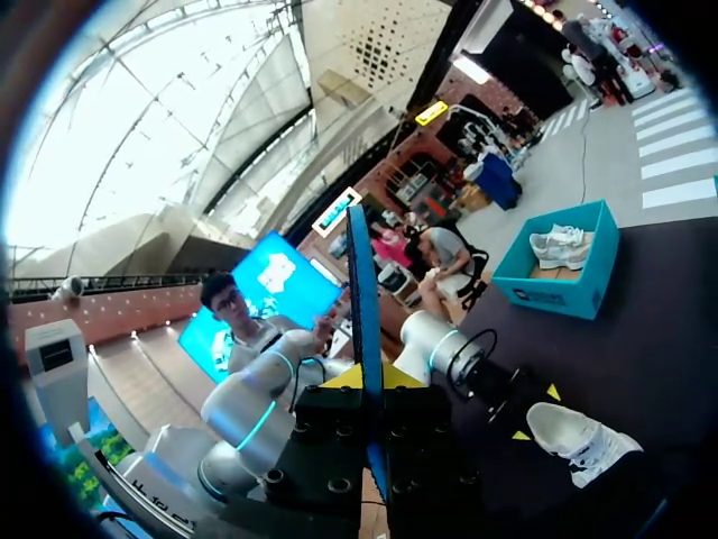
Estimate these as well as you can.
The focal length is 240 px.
[INFO] depth diff the spot at pixel (328, 245) - the spot at pixel (433, 322): 6.21 meters
[INFO] depth diff the spot at pixel (238, 216) - the spot at pixel (493, 135): 1.43 meters
[INFO] depth diff the spot at pixel (228, 240) - the spot at pixel (185, 368): 3.09 meters
[INFO] 3D distance between the spot at pixel (480, 213) and the spot at pixel (185, 368): 5.64 meters
[INFO] depth at the spot at pixel (480, 213): 4.23 meters
[INFO] line length the spot at pixel (228, 240) to the spot at pixel (238, 216): 0.75 meters
